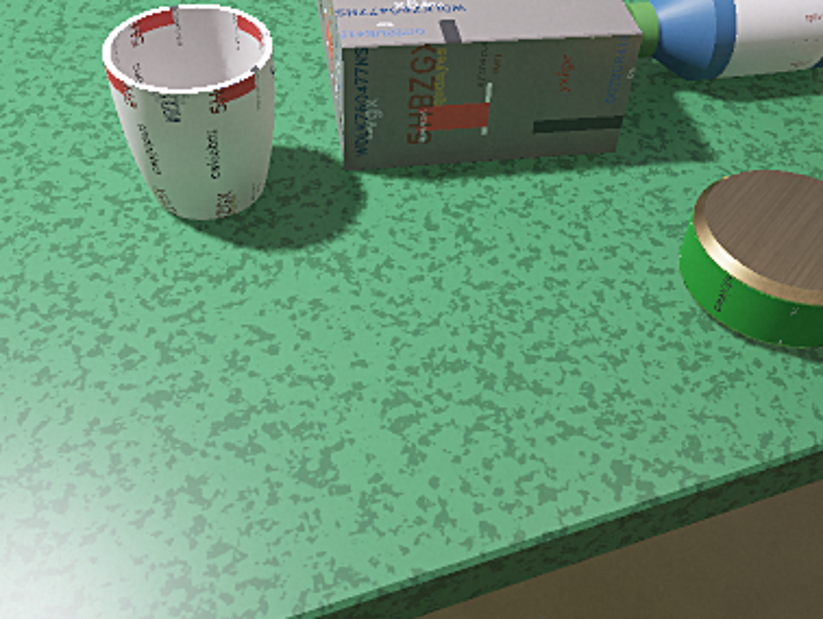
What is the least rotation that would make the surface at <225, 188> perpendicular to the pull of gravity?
80 deg
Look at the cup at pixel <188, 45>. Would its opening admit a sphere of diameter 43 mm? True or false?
True
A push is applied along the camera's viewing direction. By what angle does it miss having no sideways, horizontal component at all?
43 deg
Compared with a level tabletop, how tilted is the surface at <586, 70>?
90 deg
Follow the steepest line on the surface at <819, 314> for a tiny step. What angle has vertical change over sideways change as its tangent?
89 deg
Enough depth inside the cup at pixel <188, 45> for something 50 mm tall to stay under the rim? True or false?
True
